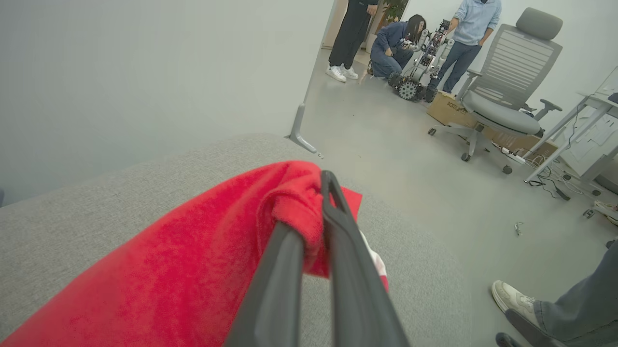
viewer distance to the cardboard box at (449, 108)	233 cm
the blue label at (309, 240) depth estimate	not found
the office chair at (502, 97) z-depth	179 cm
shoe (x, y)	(514, 296)
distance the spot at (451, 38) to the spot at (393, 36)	68 cm
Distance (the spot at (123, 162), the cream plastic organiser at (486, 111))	not in the image
